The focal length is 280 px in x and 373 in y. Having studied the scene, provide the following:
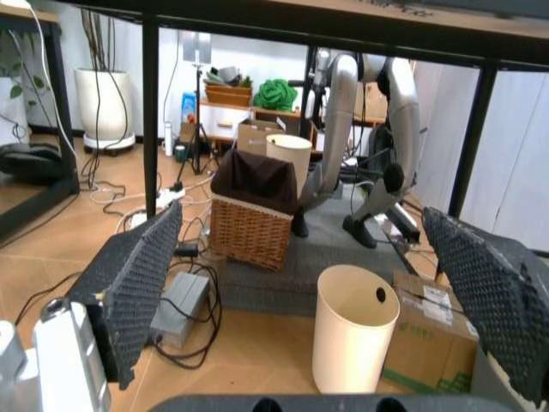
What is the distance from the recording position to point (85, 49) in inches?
97.77

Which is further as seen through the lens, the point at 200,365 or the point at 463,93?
the point at 463,93

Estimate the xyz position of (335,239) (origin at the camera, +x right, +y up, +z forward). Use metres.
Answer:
(0.304, -0.119, 1.328)

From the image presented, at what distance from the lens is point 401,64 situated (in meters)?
1.09

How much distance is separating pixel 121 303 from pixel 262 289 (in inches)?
39.43

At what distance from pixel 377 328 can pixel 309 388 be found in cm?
28.8

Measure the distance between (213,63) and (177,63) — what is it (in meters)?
0.33

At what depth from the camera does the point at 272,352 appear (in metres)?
0.94

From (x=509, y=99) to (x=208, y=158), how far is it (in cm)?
209.4

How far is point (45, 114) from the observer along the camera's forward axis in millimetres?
2418

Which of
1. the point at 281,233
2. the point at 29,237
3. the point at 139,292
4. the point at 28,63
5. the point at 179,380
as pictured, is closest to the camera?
the point at 139,292

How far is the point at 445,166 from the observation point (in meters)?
1.88

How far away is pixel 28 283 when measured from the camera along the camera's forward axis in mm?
1063

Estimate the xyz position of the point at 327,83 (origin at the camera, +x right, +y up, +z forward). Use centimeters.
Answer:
(23.1, 38.5, 116.3)

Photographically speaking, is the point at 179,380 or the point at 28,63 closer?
the point at 179,380

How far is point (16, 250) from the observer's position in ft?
3.97

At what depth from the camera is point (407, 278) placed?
94.8cm

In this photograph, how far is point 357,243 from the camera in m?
1.33

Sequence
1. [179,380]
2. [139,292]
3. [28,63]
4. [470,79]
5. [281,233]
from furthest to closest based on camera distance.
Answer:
[28,63]
[470,79]
[281,233]
[179,380]
[139,292]

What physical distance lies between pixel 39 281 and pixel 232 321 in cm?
77.5

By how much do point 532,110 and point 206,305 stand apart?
5.329 ft

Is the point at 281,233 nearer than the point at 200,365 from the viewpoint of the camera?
No

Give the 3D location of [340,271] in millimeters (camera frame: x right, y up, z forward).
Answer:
(214, -153, 874)
